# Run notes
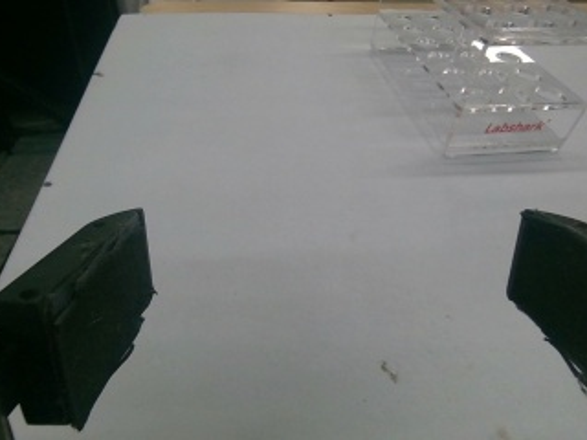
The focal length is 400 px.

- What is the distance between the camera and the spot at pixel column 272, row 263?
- Looks like 0.179 m.
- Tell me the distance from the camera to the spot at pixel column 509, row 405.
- 0.141 m or so.
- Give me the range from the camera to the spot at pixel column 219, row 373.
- That's 0.143 m.
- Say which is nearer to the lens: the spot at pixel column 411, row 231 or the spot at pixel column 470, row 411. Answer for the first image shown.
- The spot at pixel column 470, row 411 sits closer.
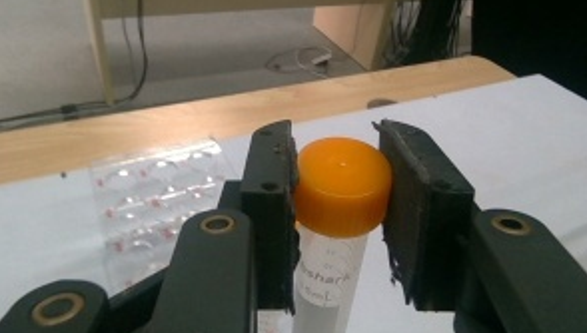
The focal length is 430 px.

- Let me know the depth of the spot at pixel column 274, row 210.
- Estimated at 0.077 m.
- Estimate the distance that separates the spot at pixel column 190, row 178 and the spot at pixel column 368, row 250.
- ~0.144 m
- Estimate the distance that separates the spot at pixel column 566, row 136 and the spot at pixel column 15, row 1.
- Best guess: 2.614 m.
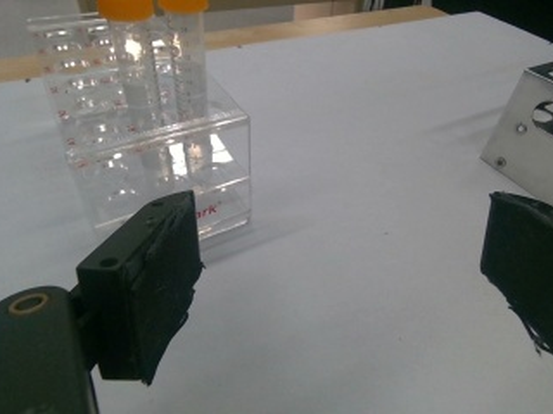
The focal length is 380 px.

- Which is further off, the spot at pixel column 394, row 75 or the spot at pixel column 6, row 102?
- The spot at pixel column 394, row 75 is more distant.
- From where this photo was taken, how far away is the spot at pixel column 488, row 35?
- Approximately 0.477 m.
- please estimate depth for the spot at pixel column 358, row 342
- It's roughly 0.175 m from the lens.
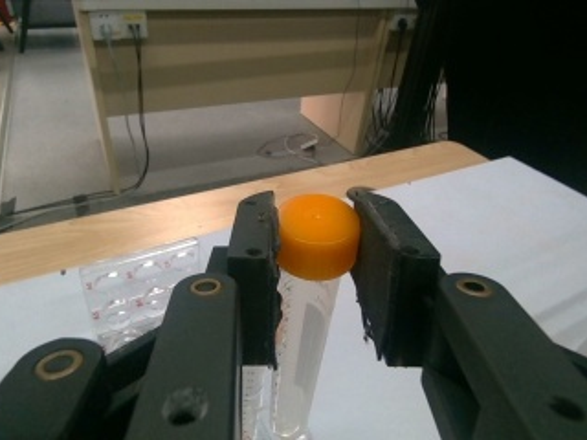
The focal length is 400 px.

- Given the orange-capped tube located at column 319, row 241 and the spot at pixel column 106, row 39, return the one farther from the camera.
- The spot at pixel column 106, row 39 lies farther out.
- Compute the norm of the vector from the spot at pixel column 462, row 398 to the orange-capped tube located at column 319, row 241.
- It comes to 0.043 m.
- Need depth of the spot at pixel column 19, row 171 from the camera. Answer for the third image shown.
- It's about 0.253 m away.
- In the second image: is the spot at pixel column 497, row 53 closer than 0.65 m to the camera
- Nope.
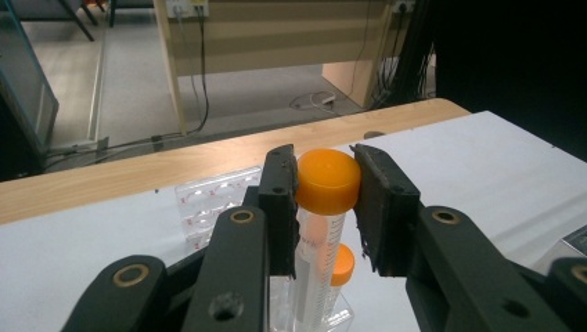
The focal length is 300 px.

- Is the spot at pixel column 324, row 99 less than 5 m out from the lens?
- Yep.
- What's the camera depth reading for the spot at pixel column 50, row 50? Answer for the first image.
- It's about 1.107 m away.
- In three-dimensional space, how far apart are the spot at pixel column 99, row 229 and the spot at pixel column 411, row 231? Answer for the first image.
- Looks like 0.152 m.
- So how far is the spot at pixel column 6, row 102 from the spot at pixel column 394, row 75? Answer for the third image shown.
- Best guess: 0.347 m.
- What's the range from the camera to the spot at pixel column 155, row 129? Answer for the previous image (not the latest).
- Close to 2.084 m.
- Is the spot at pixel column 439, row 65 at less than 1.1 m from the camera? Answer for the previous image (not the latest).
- Nope.
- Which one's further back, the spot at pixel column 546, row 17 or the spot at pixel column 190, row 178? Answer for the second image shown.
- The spot at pixel column 546, row 17 is deeper.
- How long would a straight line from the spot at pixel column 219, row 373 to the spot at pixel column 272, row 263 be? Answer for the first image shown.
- Somewhere around 0.054 m.
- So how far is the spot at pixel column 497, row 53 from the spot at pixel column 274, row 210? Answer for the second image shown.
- ~1.504 m
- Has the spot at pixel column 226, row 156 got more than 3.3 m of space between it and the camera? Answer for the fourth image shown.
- Nope.
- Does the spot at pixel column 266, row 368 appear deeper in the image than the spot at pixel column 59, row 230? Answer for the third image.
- Nope.
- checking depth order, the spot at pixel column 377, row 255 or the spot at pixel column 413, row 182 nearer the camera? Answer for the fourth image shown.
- The spot at pixel column 377, row 255, it seems.
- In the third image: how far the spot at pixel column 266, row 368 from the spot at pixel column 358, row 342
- About 0.045 m apart.
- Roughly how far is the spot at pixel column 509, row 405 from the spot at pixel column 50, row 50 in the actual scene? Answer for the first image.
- I'd say 1.347 m.
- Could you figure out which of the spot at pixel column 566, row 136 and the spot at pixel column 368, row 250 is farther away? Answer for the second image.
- The spot at pixel column 566, row 136 is further away.
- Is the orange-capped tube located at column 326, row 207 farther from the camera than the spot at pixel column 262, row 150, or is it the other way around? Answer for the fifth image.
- The spot at pixel column 262, row 150 is more distant.
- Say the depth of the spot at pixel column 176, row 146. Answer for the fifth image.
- The spot at pixel column 176, row 146 sits about 1.537 m away.
